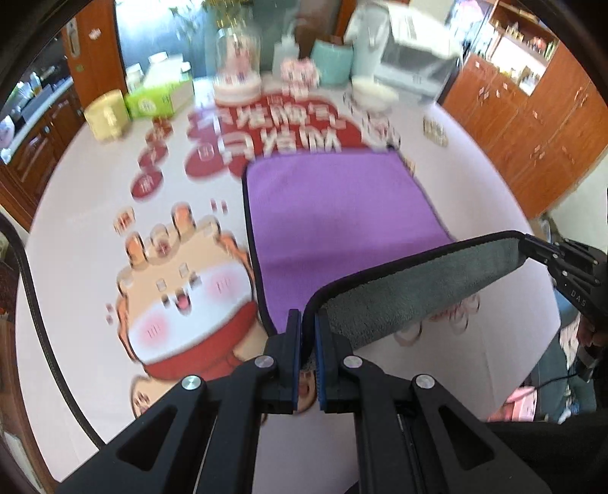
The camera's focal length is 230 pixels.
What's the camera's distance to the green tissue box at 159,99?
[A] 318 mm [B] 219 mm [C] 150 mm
A
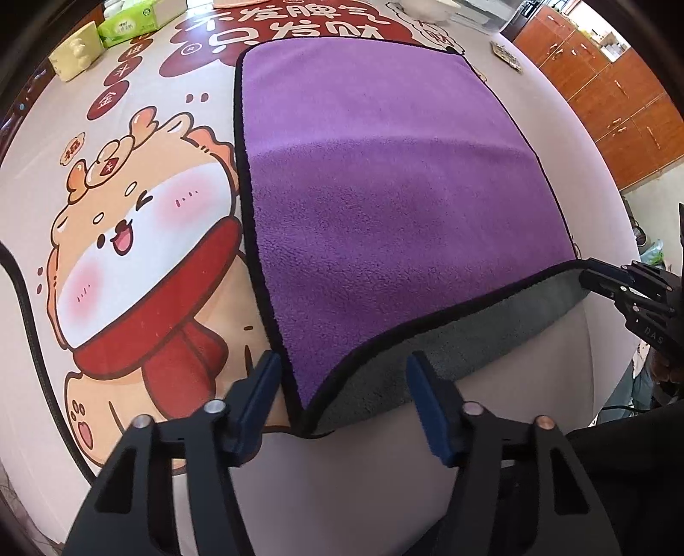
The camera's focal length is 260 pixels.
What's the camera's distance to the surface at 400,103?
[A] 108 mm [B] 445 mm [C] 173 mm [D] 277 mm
C
